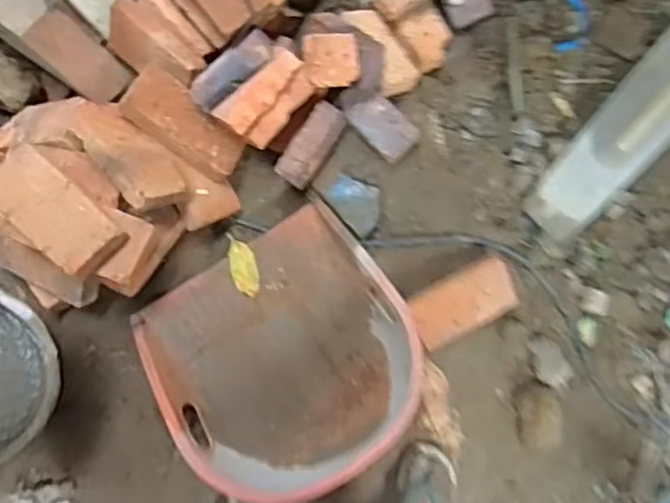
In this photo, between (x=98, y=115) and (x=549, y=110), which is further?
(x=549, y=110)

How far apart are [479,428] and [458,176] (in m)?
0.484

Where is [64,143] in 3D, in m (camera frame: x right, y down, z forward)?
(-0.433, -0.176, 1.093)

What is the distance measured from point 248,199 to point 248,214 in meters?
0.030

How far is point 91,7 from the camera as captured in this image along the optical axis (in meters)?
1.221

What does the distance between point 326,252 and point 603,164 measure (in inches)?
22.19

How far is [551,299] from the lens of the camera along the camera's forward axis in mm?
1232

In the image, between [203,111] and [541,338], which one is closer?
[203,111]

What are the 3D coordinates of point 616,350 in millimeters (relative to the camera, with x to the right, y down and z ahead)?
(565, 199, 1239)

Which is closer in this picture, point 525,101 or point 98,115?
point 98,115

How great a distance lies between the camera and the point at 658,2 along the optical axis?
4.260 feet

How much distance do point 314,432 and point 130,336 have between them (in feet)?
1.189

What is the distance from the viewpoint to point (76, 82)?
1.104 meters

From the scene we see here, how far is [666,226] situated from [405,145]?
58.0 cm

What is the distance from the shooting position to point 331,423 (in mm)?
1159

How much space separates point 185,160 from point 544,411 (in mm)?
798

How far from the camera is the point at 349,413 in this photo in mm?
1130

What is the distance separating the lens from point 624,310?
4.073 ft

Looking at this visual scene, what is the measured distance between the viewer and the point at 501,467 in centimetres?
122.3

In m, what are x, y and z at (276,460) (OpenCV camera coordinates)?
(-0.101, 0.372, 1.163)

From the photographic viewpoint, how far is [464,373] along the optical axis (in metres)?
1.194
